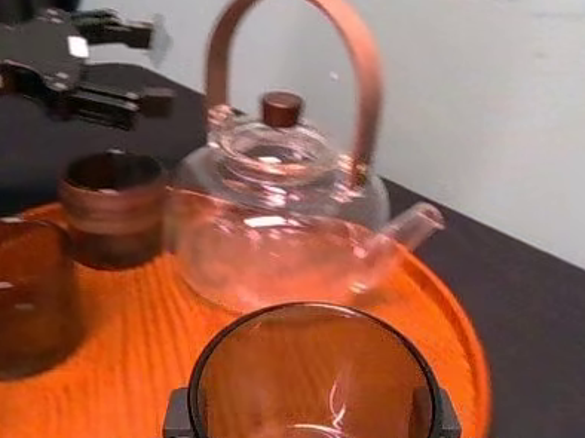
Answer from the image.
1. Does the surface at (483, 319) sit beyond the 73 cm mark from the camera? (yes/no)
No.
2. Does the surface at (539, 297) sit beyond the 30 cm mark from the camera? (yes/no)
Yes.
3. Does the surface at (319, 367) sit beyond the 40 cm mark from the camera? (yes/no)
No.
